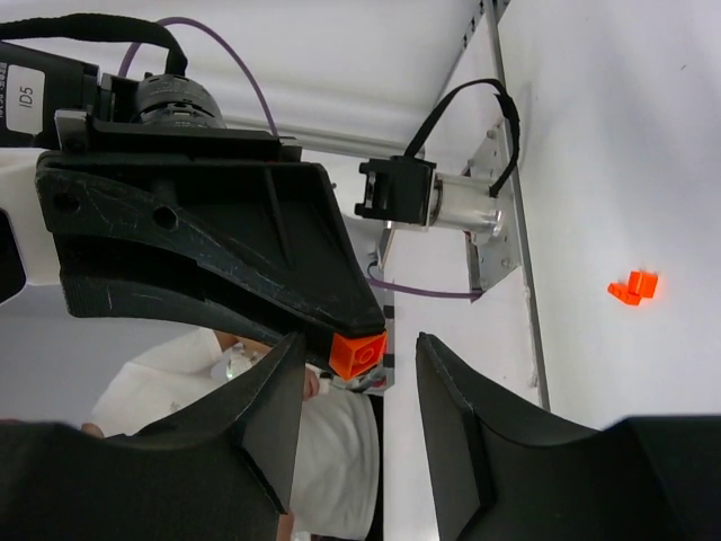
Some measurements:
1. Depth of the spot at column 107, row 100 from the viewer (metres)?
0.223m
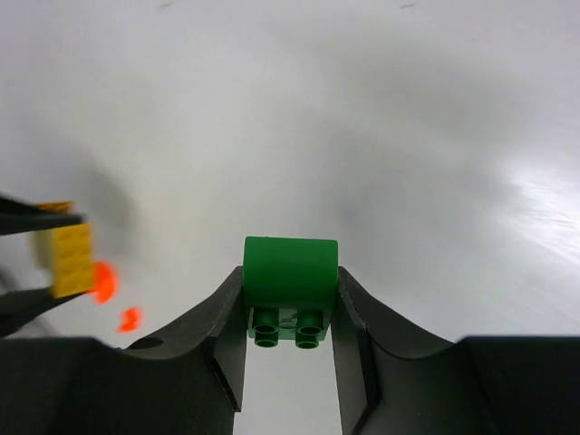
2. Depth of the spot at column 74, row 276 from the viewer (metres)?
0.326m
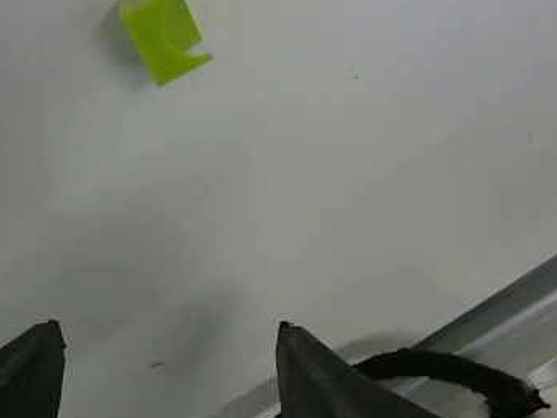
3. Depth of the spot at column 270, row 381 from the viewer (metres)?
0.203m
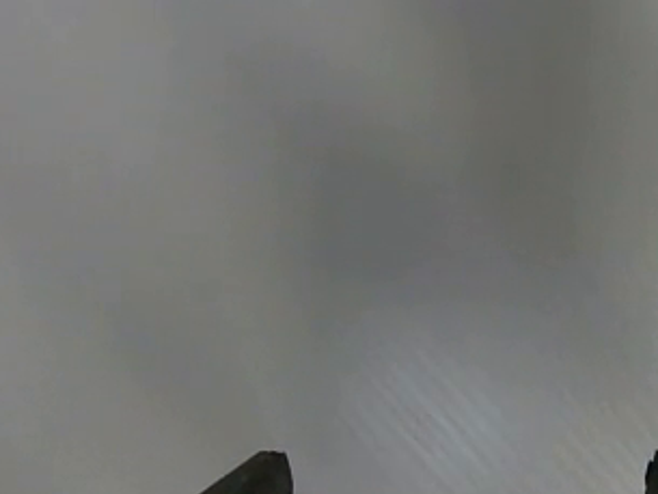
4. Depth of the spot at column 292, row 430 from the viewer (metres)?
0.252m
